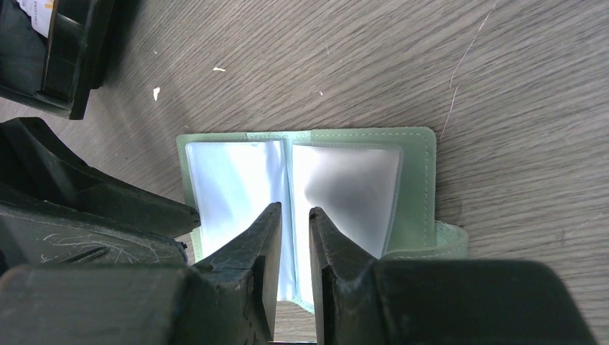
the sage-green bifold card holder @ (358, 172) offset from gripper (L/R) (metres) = right 0.03
